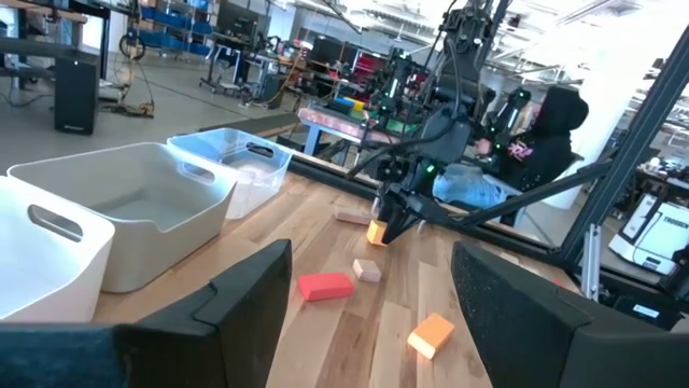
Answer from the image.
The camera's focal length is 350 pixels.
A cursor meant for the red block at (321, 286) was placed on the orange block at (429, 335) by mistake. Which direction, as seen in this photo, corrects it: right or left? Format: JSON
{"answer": "left"}

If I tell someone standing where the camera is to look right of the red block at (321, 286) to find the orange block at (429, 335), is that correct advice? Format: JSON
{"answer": "yes"}

